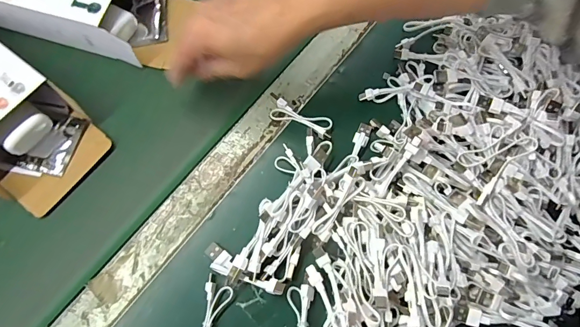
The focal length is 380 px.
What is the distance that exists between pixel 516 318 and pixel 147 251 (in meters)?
0.319

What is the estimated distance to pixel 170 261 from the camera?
34.5 centimetres

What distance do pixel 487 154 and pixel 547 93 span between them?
0.257 ft

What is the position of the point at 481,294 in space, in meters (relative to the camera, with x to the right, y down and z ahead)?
(0.160, 0.109, 0.316)

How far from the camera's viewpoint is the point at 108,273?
13.60 inches

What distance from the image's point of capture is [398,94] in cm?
37.8

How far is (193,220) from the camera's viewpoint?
36.2 centimetres

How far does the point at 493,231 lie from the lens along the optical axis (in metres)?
0.322

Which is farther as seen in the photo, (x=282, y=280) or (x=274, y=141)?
(x=274, y=141)

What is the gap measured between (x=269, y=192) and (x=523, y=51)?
0.284m

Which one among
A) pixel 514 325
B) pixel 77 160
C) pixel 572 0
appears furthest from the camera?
pixel 77 160

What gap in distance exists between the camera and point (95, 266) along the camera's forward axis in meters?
0.347

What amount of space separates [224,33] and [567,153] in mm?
309

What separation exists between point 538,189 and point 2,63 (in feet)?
1.653

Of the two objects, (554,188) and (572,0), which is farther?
(554,188)

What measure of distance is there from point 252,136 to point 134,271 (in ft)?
0.533

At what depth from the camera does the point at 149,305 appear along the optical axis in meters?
0.334

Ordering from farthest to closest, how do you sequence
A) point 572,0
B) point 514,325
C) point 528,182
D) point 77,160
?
1. point 77,160
2. point 528,182
3. point 514,325
4. point 572,0

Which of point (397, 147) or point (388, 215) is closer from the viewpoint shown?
point (388, 215)

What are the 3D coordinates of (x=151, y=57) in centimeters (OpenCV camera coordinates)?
(-15.1, -11.7, 41.6)

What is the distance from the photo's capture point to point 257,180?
0.367 m

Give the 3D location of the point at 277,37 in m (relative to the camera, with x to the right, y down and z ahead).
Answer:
(-0.009, -0.099, 0.293)

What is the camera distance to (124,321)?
33.3 centimetres
